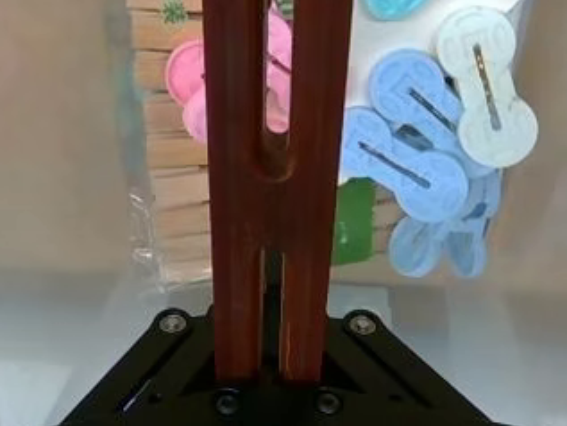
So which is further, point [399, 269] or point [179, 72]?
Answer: point [399, 269]
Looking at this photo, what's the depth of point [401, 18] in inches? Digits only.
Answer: 9
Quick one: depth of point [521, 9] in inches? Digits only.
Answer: 10
